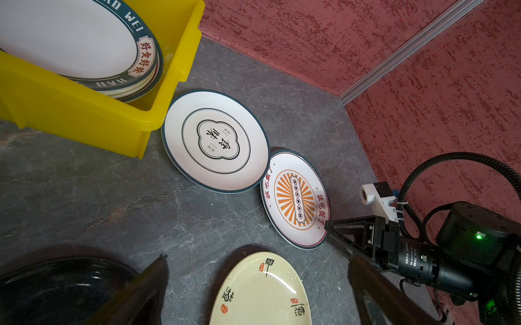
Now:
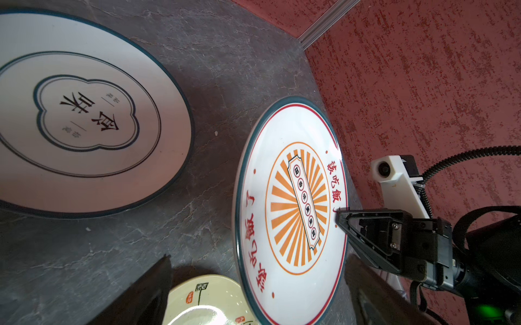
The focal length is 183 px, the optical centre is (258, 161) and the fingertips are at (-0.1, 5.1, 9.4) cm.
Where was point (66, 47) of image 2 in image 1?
[209, 105]
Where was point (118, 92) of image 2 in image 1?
[229, 128]
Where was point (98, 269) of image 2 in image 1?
[215, 229]
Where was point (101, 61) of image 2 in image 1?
[223, 112]
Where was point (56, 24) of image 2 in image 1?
[207, 95]
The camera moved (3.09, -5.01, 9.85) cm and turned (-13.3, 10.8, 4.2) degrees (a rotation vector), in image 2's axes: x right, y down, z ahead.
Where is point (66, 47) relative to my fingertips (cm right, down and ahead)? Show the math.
In image 1: (209, 105)
Lens distortion: small
Without the rotation = (209, 105) rotated by (13.3, -10.8, -4.2) degrees = (155, 53)
Shift in x = 155 − 66 = 89 px
Pixels from centre = 155 − 258 = -103 px
Depth = (focal length × move right − pixels from centre × move ahead) ÷ shift = (183 × 3.09 − (-103) × 9.85) ÷ 89 = (565.47 − (-1014.55)) ÷ 89 = 1580.02 ÷ 89 = 17.8 cm
Right of the camera ≈ -18.8 cm
Down from the camera ≈ -10.4 cm
Offset = (right, down, depth) − fingertips = (-18.8, -10.4, 17.8) − (-0.1, 5.1, 9.4) = (-18.7, -15.5, 8.4) cm
Is that point where the fingertips would close? no
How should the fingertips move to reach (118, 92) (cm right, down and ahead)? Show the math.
In image 1: (229, 128)
Lens distortion: small
Without the rotation = (229, 128) rotated by (13.3, -10.8, -4.2) degrees = (184, 82)
Shift in x = 184 − 118 = 66 px
Pixels from centre = 184 − 258 = -74 px
Depth = (focal length × move right − pixels from centre × move ahead) ÷ shift = (183 × 3.09 − (-74) × 9.85) ÷ 66 = (565.47 − (-728.9)) ÷ 66 = 1294.37 ÷ 66 = 19.6 cm
Right of the camera ≈ -15.0 cm
Down from the camera ≈ -6.9 cm
Offset = (right, down, depth) − fingertips = (-15.0, -6.9, 19.6) − (-0.1, 5.1, 9.4) = (-14.9, -12.0, 10.2) cm
Is that point where the fingertips would close? no
